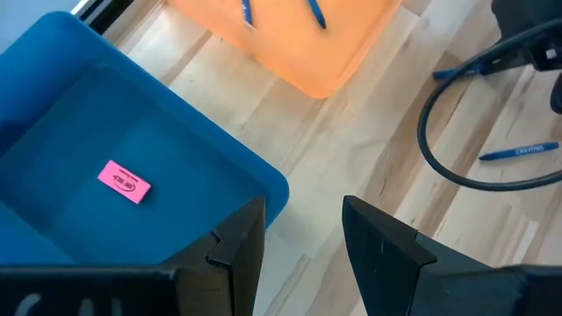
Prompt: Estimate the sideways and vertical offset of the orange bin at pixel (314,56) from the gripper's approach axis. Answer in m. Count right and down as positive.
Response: +0.024, -0.056

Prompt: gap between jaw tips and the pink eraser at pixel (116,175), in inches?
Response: 9.2

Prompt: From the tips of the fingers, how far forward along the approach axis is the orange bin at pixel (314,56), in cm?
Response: 23.7

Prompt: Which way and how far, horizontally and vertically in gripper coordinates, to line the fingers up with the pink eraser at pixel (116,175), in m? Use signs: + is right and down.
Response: -0.170, +0.051

